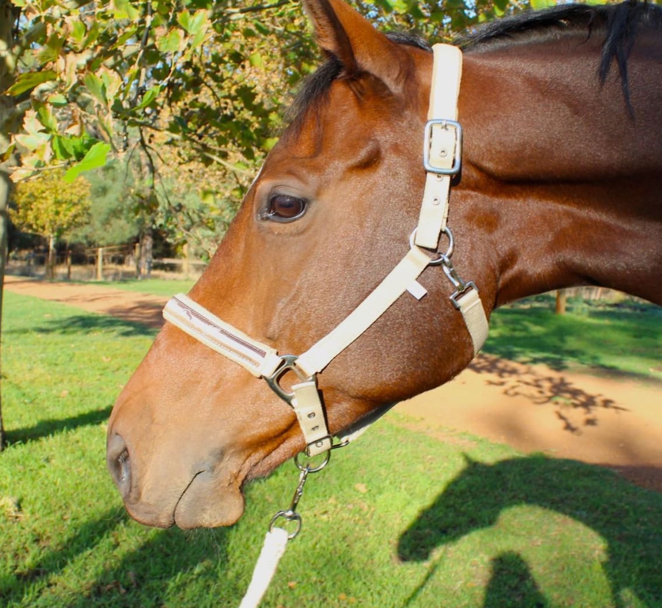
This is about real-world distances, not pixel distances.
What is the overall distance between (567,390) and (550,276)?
9.06 meters

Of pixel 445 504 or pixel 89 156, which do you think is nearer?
pixel 89 156

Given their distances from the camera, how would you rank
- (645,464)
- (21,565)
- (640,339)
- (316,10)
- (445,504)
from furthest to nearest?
1. (640,339)
2. (645,464)
3. (445,504)
4. (21,565)
5. (316,10)

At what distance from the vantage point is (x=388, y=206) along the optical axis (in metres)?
1.57

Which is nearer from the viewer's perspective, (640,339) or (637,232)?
(637,232)

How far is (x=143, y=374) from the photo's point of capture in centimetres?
171

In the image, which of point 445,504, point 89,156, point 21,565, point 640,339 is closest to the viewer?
point 89,156

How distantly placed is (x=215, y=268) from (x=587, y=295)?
28.5 m

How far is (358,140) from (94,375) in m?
8.75

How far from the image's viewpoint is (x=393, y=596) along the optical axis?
12.9ft

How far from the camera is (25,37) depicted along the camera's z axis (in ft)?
16.2

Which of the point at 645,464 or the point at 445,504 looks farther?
the point at 645,464

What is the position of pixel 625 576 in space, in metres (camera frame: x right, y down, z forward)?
(1.88, 1.74, 4.28)

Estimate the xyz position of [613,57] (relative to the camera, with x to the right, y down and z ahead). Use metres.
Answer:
(0.68, -0.59, 1.60)

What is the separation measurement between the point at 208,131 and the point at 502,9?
294 cm

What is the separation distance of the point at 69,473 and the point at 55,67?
331 centimetres

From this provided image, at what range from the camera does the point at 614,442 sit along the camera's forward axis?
7.87m

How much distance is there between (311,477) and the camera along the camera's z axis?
589 centimetres

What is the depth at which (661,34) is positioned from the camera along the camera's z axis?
1.65m

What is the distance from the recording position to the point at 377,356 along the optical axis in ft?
5.28

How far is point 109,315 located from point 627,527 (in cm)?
1463

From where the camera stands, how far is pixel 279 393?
1622 mm

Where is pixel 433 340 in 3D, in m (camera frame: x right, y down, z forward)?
(0.25, 0.09, 1.62)
